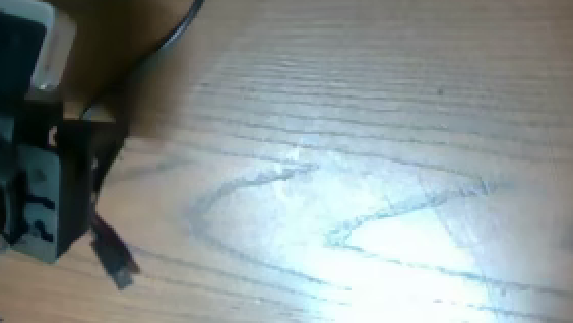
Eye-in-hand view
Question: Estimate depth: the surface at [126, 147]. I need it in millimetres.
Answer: 431 millimeters

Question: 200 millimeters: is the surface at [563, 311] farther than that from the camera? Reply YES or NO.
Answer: YES

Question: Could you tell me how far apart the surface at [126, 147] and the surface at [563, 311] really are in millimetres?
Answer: 284 millimeters

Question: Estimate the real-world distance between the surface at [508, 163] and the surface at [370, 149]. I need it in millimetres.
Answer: 77 millimeters

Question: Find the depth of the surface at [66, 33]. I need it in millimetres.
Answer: 327 millimeters

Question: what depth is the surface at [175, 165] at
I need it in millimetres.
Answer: 426 millimeters

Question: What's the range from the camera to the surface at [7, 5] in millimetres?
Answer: 315 millimeters

